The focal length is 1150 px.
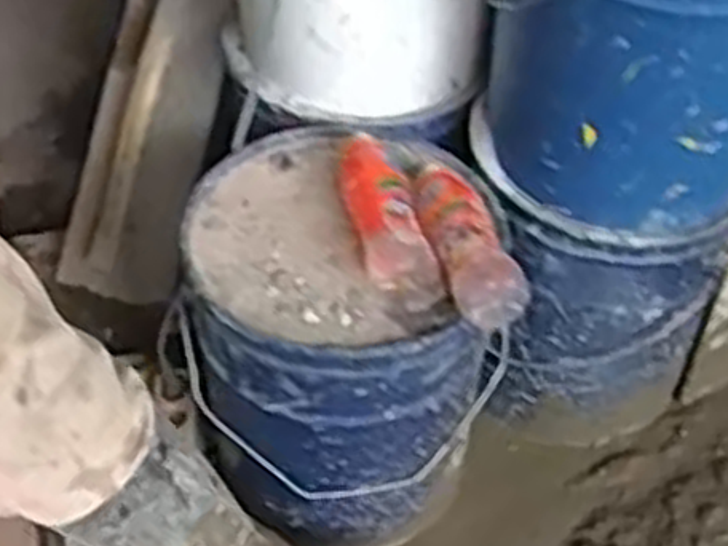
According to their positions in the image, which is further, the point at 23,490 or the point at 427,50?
the point at 427,50

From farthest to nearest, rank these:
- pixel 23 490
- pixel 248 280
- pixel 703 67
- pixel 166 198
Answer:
pixel 166 198
pixel 248 280
pixel 703 67
pixel 23 490

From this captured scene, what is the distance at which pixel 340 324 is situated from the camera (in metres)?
1.011

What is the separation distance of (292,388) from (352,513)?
220 mm

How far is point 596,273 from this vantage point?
44.58 inches

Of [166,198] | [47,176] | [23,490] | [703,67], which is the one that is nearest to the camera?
[23,490]

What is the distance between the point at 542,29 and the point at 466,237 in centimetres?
18.8

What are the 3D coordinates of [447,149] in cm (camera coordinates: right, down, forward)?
(8.6, -12.6, 118.3)

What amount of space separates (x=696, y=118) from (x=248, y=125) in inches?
18.28

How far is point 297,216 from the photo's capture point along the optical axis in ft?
3.657

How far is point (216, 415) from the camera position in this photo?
113.3 centimetres

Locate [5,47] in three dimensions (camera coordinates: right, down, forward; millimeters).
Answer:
(-639, -401, 2095)

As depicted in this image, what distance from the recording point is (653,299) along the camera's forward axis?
115.7cm

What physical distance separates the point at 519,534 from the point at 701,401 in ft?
0.917

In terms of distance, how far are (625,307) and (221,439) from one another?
428 millimetres

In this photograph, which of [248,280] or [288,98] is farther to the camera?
[288,98]

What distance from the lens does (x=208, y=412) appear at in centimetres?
114.0

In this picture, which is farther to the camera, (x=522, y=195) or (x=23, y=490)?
(x=522, y=195)

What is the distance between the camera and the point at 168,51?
1.419 metres

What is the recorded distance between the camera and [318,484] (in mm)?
1144

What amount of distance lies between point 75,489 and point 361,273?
370mm

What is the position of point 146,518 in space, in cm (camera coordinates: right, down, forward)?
(-16.5, 18.5, 86.4)

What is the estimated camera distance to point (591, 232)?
3.603ft
